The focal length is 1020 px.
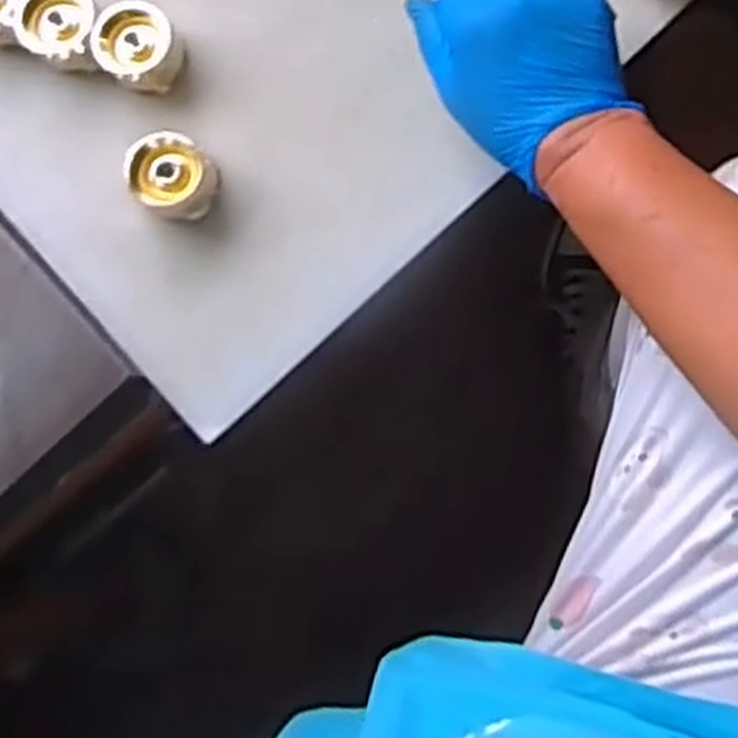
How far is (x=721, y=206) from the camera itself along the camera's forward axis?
43.0 cm

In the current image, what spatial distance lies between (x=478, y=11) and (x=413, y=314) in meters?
0.500

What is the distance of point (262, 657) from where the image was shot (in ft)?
3.131

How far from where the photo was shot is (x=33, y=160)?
59.1cm

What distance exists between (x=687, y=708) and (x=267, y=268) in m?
0.308

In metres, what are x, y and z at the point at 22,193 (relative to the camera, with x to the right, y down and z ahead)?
(-0.186, -0.100, 0.591)

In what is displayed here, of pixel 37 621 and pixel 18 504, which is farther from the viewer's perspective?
pixel 37 621

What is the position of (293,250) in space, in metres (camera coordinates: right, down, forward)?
(-0.040, -0.067, 0.577)

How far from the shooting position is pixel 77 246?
58.3 centimetres

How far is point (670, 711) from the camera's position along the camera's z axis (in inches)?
19.81

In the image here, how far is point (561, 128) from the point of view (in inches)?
18.04

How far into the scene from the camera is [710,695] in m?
0.492

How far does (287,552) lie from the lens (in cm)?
95.9

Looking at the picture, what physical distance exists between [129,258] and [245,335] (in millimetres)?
75

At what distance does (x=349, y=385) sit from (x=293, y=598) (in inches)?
7.32

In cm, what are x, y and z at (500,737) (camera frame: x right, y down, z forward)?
(5.3, 13.7, 41.4)

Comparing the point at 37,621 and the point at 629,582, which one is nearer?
the point at 629,582

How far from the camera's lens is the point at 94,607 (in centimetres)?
93.8

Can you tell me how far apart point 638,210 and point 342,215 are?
0.193 m

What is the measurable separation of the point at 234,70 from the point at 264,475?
1.479ft
